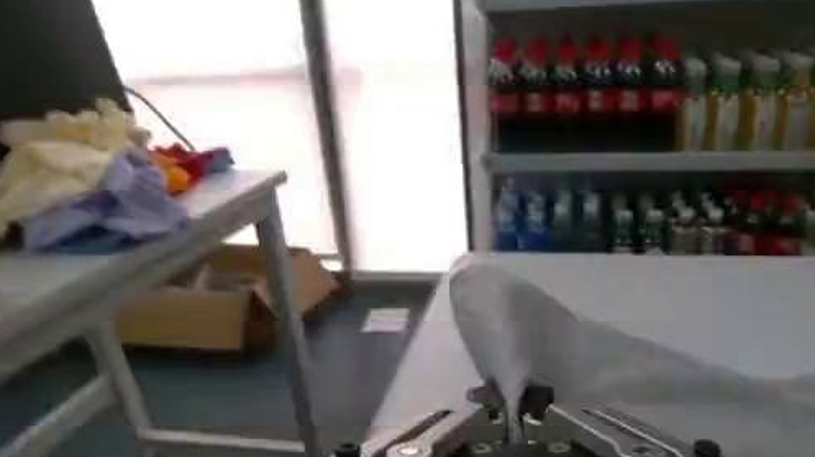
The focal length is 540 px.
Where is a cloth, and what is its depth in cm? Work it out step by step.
Position in the image: (112, 218)
Endpoints: (53, 250), (165, 181)
Size in pixels = sqrt((165 - 53)^2 + (250 - 181)^2) = 132 px
Actual size ≈ 17.4 cm
Depth = focal length * actual size / size in pixels = 540 * 17.4 / 132 = 71.2 cm
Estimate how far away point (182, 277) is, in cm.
215.1
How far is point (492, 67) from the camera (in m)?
1.275
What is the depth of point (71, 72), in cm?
90.3
